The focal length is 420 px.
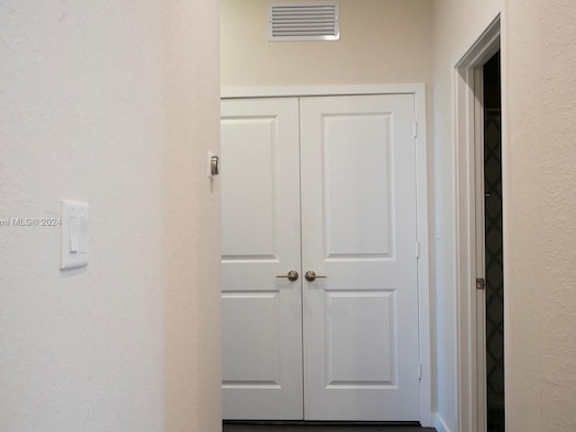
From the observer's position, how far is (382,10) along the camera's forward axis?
2.65 metres

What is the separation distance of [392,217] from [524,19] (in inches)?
54.9

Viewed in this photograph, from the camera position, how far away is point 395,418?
2564 millimetres

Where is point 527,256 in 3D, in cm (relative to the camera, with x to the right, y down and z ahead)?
(77, 13, 137)

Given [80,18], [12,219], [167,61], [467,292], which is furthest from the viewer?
[467,292]

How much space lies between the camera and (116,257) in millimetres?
777

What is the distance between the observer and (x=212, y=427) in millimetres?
1523

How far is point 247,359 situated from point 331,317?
591 millimetres

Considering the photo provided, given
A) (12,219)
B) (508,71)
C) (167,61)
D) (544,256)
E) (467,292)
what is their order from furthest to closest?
(467,292)
(508,71)
(544,256)
(167,61)
(12,219)

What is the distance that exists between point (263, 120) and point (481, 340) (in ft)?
5.71

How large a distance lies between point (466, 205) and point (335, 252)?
84 centimetres

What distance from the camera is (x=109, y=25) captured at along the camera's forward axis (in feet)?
2.45

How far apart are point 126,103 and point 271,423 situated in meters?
2.35

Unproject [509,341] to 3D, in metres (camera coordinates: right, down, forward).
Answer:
(0.77, 0.44, 1.47)

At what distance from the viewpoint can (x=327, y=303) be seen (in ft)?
8.56

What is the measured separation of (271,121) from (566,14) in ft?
5.64

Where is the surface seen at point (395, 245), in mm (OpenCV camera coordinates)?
(667, 182, 2615)

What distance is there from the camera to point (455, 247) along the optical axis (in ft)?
6.93

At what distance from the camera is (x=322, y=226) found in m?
2.63

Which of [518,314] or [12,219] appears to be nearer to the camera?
[12,219]

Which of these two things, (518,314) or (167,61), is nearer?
(167,61)

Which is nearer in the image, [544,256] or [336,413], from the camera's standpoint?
[544,256]

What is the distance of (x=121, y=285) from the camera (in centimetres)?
80
